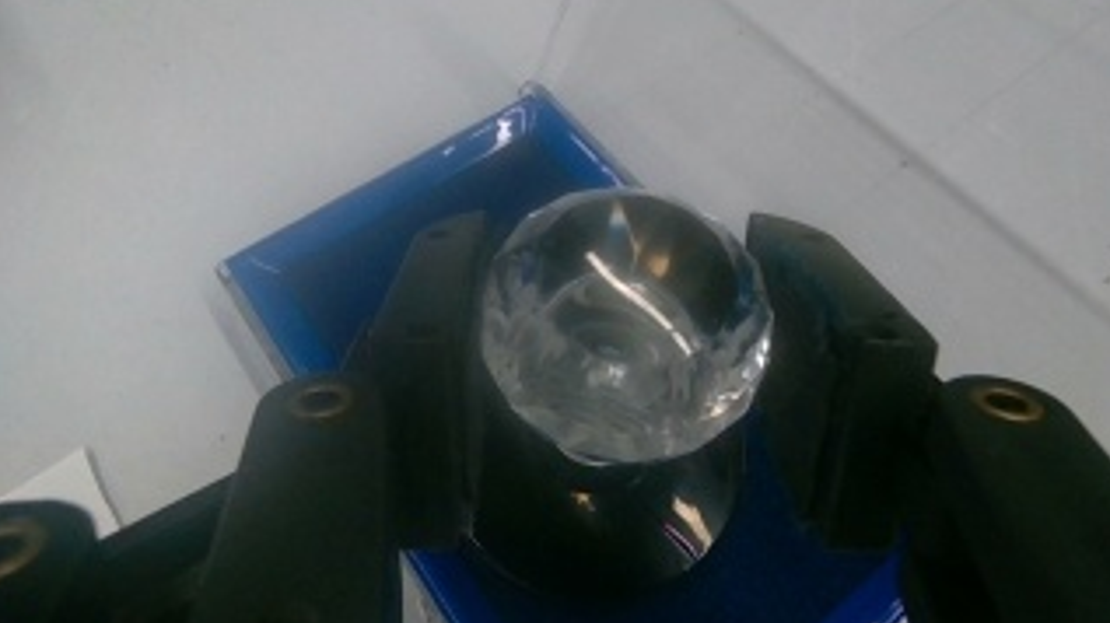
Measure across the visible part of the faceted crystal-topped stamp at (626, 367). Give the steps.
Real span: about 3.3 cm
Edges: (626, 194), (626, 463)
Apparent span = 463 - 194 = 269 px
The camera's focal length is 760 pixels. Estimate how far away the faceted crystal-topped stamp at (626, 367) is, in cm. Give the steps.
Distance = focal length * real span / apparent span = 760 * 3.3 / 269 = 9.3 cm
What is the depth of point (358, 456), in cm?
6.6
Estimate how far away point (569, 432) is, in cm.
8.7
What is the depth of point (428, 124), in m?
0.202
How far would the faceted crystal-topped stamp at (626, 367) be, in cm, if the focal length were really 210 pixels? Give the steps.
Distance = focal length * real span / apparent span = 210 * 3.3 / 269 = 2.6 cm
